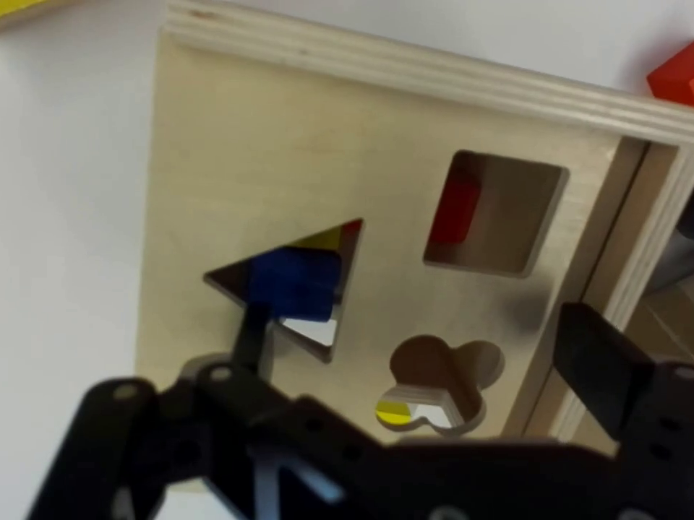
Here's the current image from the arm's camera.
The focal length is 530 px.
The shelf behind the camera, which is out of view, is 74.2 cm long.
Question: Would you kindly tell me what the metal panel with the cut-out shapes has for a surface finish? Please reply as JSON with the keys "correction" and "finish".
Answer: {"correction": "The panel is made of wood, not metal.", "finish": "pale, plain wood"}

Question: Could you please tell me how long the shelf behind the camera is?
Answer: The shelf behind the camera is 74.2 cm long.

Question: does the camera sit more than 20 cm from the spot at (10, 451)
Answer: Yes

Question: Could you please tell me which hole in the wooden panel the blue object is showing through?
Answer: The blue object is showing through the triangular hole.

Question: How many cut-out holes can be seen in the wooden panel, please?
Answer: Three holes

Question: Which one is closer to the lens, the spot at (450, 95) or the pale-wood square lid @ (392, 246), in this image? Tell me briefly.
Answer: Pretty sure it's the spot at (450, 95).

